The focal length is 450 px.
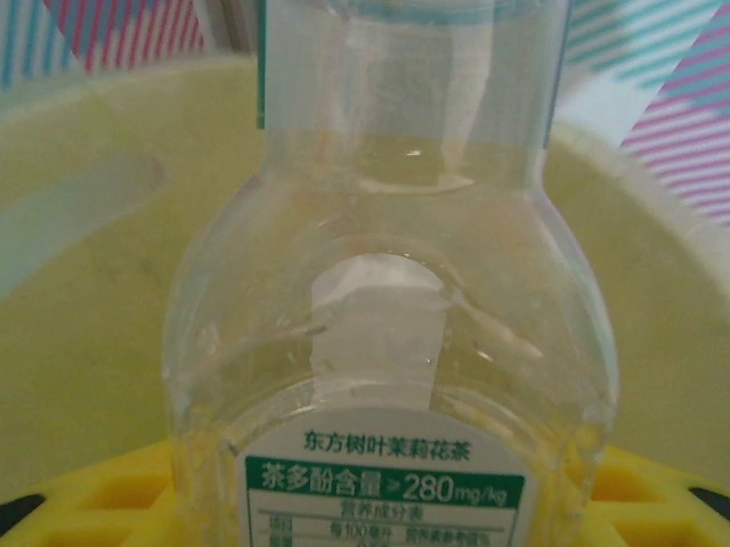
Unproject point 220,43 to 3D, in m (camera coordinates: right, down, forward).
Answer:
(-0.095, -0.159, 0.306)

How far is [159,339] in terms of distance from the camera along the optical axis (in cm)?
24.6

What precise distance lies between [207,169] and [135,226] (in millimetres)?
42

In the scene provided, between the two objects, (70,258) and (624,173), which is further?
(70,258)

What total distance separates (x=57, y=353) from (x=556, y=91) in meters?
0.285

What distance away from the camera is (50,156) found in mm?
149

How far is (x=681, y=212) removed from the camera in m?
0.125

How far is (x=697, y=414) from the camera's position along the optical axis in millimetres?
121

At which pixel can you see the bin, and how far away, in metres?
[80,342], 0.205 metres

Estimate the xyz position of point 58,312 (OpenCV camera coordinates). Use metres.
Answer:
(-0.128, 0.016, 0.189)

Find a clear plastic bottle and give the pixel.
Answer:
[388, 296]

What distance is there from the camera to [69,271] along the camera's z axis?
185mm

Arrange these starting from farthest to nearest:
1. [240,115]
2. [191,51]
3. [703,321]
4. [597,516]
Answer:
1. [191,51]
2. [240,115]
3. [703,321]
4. [597,516]

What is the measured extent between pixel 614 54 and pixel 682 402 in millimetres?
180

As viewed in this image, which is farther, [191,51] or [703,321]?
[191,51]

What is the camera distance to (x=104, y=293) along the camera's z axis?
0.671 ft

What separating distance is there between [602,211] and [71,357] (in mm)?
225

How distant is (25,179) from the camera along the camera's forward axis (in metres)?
0.148

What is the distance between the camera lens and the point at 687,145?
0.238 metres
